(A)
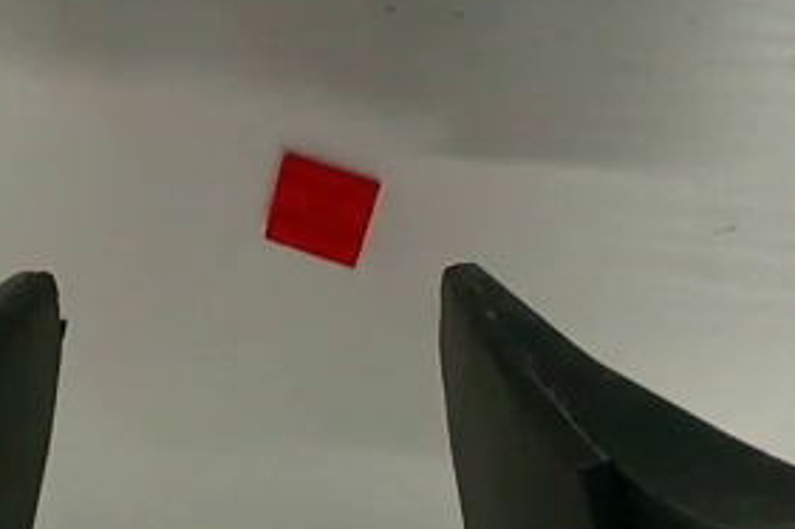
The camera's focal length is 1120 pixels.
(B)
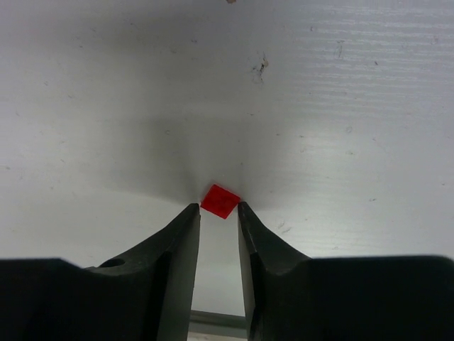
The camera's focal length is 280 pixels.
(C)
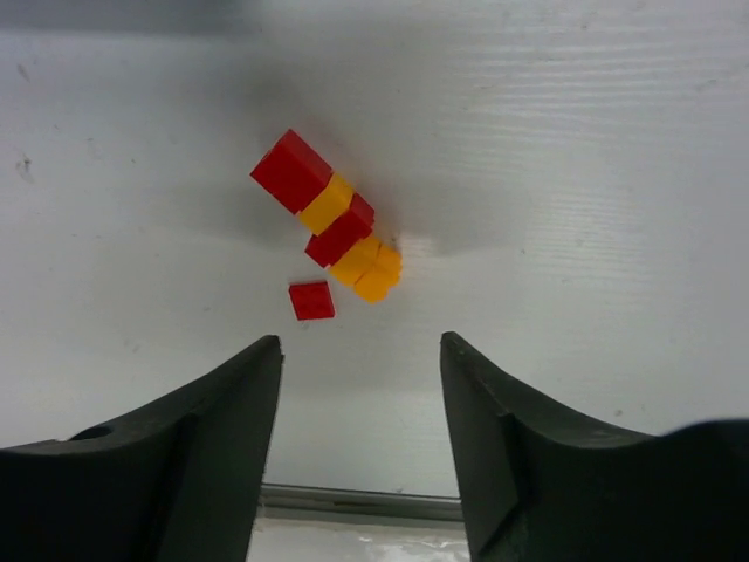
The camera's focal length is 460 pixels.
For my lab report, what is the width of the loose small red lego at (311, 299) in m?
0.017
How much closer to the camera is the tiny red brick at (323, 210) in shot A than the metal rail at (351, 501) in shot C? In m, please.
0.088
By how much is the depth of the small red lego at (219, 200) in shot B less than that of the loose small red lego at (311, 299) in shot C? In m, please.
0.040
